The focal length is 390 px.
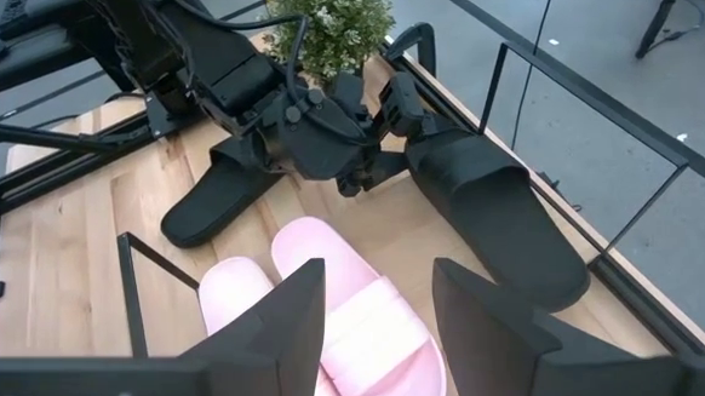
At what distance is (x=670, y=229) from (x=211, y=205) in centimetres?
160.0

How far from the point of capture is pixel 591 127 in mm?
1727

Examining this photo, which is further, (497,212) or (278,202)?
(278,202)

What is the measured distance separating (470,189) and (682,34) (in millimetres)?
2312

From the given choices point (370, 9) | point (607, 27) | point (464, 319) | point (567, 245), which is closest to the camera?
point (464, 319)

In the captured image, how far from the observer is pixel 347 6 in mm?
491

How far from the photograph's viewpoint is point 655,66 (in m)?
1.885

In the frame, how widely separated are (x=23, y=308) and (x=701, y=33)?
277.9 cm

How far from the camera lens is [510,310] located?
0.073 metres

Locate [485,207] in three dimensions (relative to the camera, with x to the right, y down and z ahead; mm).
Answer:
(139, 10, 412)

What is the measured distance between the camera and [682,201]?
1.464 meters

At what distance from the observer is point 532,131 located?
176.7 centimetres

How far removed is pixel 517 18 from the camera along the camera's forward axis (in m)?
2.240

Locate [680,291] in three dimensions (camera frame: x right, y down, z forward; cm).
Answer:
(107.9, 30.7, 128.8)

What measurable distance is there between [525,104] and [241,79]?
1.802 metres

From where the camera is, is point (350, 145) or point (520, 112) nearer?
point (350, 145)

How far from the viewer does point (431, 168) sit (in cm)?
43.5

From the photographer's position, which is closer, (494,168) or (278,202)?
(494,168)

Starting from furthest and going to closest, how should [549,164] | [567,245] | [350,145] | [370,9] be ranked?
[549,164] > [370,9] > [567,245] > [350,145]

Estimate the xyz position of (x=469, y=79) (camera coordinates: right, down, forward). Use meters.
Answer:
(0.603, -0.612, 2.036)

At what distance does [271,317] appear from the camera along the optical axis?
6.9 centimetres

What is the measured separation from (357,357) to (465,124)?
372 mm

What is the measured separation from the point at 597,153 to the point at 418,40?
4.348 ft
